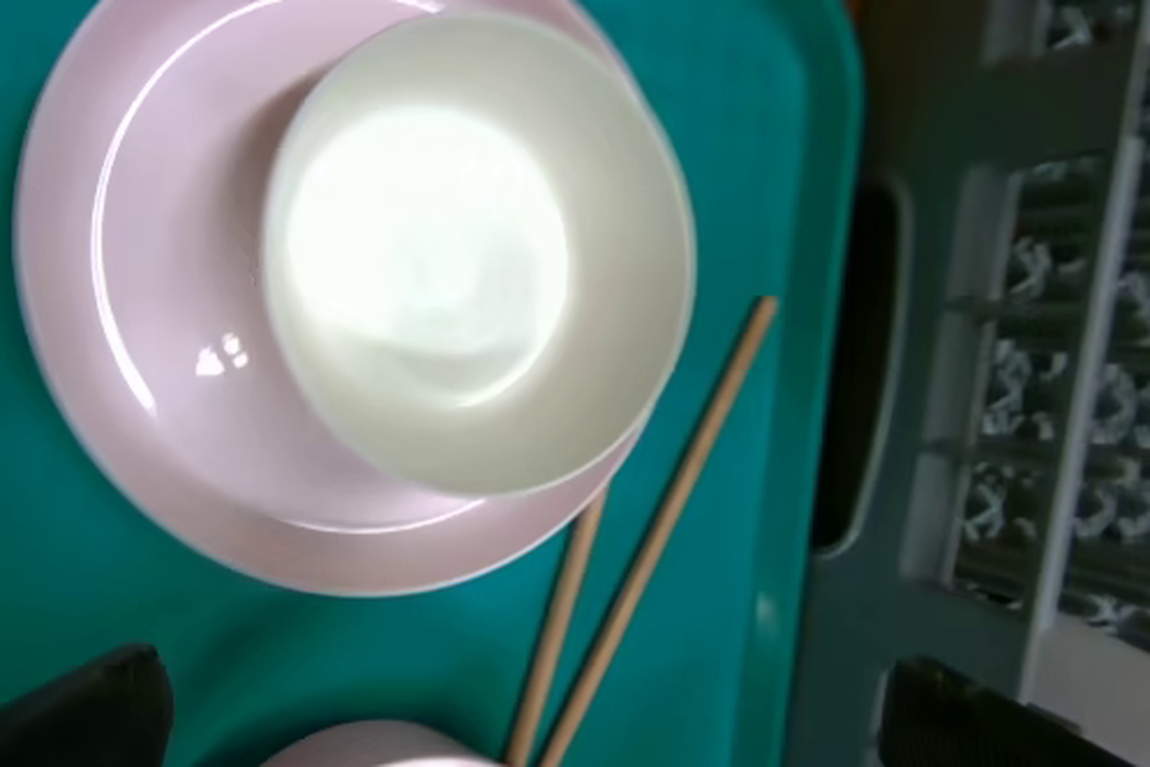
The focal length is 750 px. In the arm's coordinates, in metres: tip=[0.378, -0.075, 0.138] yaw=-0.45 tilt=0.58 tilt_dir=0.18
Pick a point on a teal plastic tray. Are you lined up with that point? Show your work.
Teal plastic tray: pixel (15, 567)
Going straight down, the gripper lands at: (297, 478)
Gap right in the image ≈ -0.070 m
Gap up in the image ≈ -0.018 m
Image right, in the arm's axes = (cos(yaw), sin(yaw)) = (cos(-0.45), sin(-0.45)) = (0.900, -0.435)
Image up, in the arm's axes = (-sin(yaw), cos(yaw)) = (0.435, 0.900)
Move = gap right × image right + gap up × image up = -0.070 × (0.900, -0.435) + (-0.018) × (0.435, 0.900) = (-0.071, 0.014) m
New position = tip + move = (0.378, -0.075) + (-0.071, 0.014) = (0.307, -0.061) m
Distance to move = √((-0.071)² + 0.014²) = 0.072 m
Lined up (within 0.02 m)? 0.072 ≥ 0.02, so no
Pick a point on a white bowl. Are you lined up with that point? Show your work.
White bowl: pixel (476, 243)
Going straight down, the gripper lands at: (297, 478)
Gap right in the image ≈ 0.056 m
Gap up in the image ≈ 0.069 m
Image right, in the arm's axes = (cos(yaw), sin(yaw)) = (cos(-0.45), sin(-0.45)) = (0.900, -0.435)
Image up, in the arm's axes = (-sin(yaw), cos(yaw)) = (0.435, 0.900)
Move = gap right × image right + gap up × image up = 0.056 × (0.900, -0.435) + 0.069 × (0.435, 0.900) = (0.080, 0.038) m
New position = tip + move = (0.378, -0.075) + (0.080, 0.038) = (0.458, -0.037) m
Distance to move = √(0.080² + 0.038²) = 0.089 m
Lined up (within 0.02 m)? 0.089 ≥ 0.02, so no
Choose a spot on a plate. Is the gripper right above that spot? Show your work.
Plate: pixel (185, 77)
Going straight down, the gripper lands at: (297, 478)
Gap right in the image ≈ -0.025 m
Gap up in the image ≈ 0.105 m
Image right, in the arm's axes = (cos(yaw), sin(yaw)) = (cos(-0.45), sin(-0.45)) = (0.900, -0.435)
Image up, in the arm's axes = (-sin(yaw), cos(yaw)) = (0.435, 0.900)
Move = gap right × image right + gap up × image up = -0.025 × (0.900, -0.435) + 0.105 × (0.435, 0.900) = (0.023, 0.105) m
New position = tip + move = (0.378, -0.075) + (0.023, 0.105) = (0.401, 0.030) m
Distance to move = √(0.023² + 0.105²) = 0.107 m
Lined up (within 0.02 m)? 0.107 ≥ 0.02, so no
